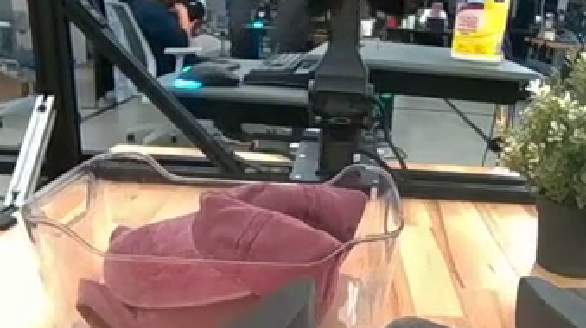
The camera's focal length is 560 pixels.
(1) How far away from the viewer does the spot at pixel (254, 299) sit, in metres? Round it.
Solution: Estimated at 0.38 m.
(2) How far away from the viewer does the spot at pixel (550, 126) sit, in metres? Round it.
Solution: Estimated at 0.47 m.
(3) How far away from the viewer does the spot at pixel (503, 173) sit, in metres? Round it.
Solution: Estimated at 0.83 m.
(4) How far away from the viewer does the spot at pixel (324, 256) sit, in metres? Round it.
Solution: Estimated at 0.36 m.
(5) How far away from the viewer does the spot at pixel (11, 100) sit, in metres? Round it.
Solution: Estimated at 4.34 m.
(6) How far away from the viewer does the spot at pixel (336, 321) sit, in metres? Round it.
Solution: Estimated at 0.41 m.
